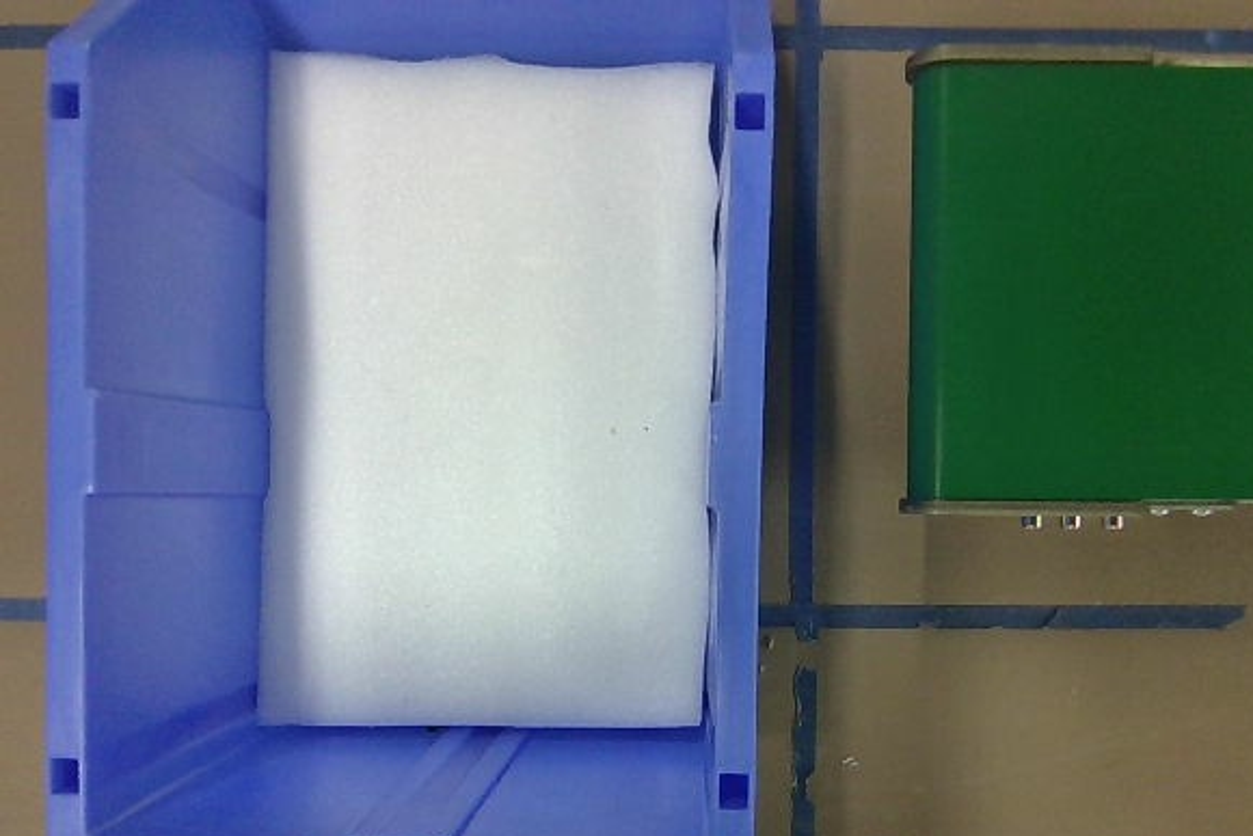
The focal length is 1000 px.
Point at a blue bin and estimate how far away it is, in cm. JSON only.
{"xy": [169, 787], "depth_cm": 31.8}
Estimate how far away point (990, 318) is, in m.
0.338
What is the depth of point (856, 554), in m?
0.411
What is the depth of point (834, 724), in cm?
41.3
